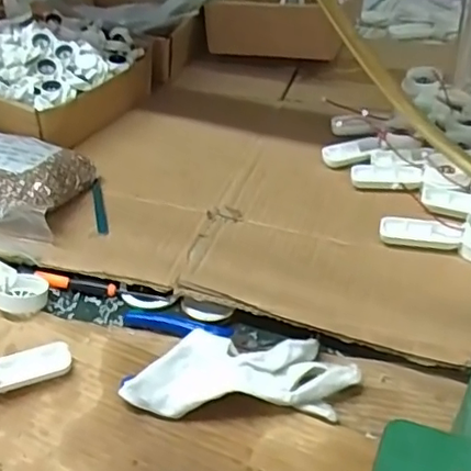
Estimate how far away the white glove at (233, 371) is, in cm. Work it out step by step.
Endpoints: (131, 377), (360, 381)
True span ≈ 16.8 cm
Span in the image = √((360 - 131)² + (381 - 377)²) = 229 px
Focal length ≈ 640 px
Depth = focal length · true span / span in the image = 640 · 16.8 / 229 = 47.0 cm
